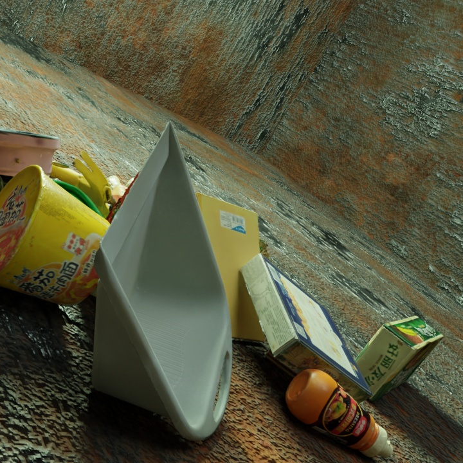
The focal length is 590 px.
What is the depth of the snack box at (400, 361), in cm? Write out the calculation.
Endpoints: (431, 326), (369, 399)
Real span ≈ 16.3 cm
Apparent span = √((431 − 369)² + (399 − 326)²) = 96 px
Depth = focal length × real span ÷ apparent span = 590 × 16.3 ÷ 96 = 100.2 cm
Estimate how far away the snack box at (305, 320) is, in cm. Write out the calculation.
Endpoints: (244, 264), (369, 395)
Real span ≈ 25.9 cm
Apparent span = √((369 − 244)² + (395 − 264)²) = 181 px
Depth = focal length × real span ÷ apparent span = 590 × 25.9 ÷ 181 = 84.4 cm
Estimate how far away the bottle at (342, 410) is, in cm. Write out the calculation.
Endpoints: (296, 375), (386, 458)
Real span ≈ 15.3 cm
Apparent span = √((386 − 296)² + (458 − 375)²) = 122 px
Depth = focal length × real span ÷ apparent span = 590 × 15.3 ÷ 122 = 74.0 cm
